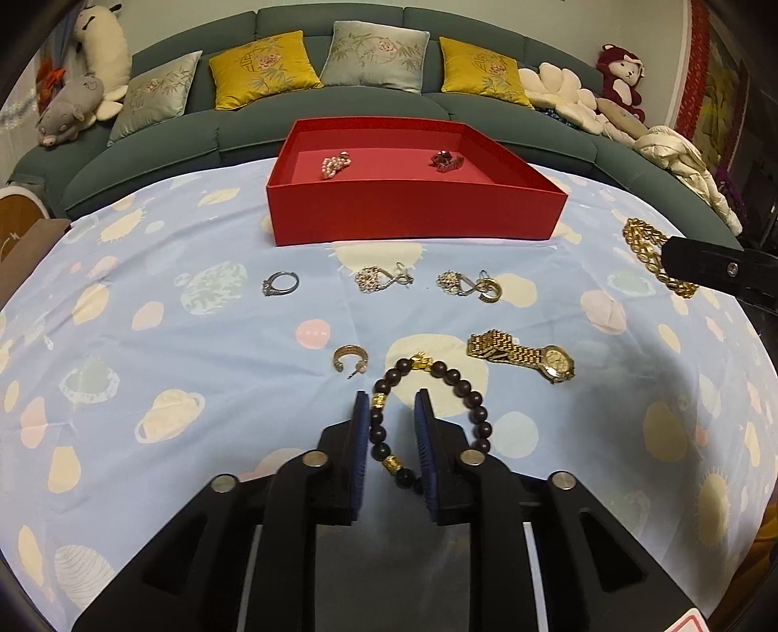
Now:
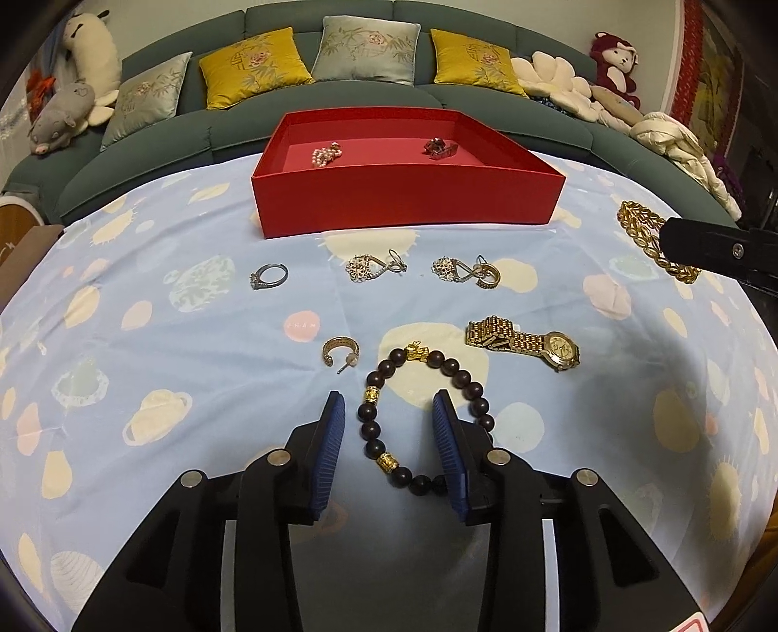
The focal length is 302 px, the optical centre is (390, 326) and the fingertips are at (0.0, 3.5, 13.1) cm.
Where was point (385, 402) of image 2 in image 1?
[391, 408]
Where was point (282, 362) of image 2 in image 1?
[294, 367]
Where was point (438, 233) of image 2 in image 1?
[444, 247]
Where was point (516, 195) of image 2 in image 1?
[519, 212]
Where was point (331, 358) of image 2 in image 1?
[341, 364]
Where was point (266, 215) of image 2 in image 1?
[278, 223]
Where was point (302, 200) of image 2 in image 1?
[314, 210]
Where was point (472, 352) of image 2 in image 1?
[473, 363]
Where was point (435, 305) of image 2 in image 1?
[439, 317]
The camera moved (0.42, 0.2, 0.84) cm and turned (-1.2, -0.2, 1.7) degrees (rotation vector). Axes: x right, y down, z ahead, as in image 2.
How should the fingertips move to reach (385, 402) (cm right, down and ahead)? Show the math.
In image 1: (391, 408)
Lens distortion: small
Corrected for the turn = (391, 408) rotated by (1.2, 0.2, -1.7) degrees = (394, 401)
Disparity in x = 394 - 385 = 9 px, too small to triangulate
Estimated depth ~ 12.7 cm
Right of the camera = (x - centre x) * depth / focal length = (385 - 390) * 12.7 / 302 = -0.2 cm
Down from the camera = (y - centre y) * depth / focal length = (402 - 326) * 12.7 / 302 = 3.2 cm
Offset = (right, down, depth) - fingertips = (-0.2, 3.2, 12.7) - (0.0, 3.5, 13.1) = (-0.2, -0.3, -0.4) cm
Would closing now pinch that exact spot? yes
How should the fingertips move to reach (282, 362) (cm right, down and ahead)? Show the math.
In image 1: (294, 367)
Lens distortion: too large to triangulate
Estimated depth ~ 13.6 cm
Right of the camera ~ -5.1 cm
Down from the camera ~ 1.7 cm
Offset = (right, down, depth) - fingertips = (-5.1, 1.7, 13.6) - (0.0, 3.5, 13.1) = (-5.1, -1.8, 0.5) cm
Would closing now pinch that exact spot? no
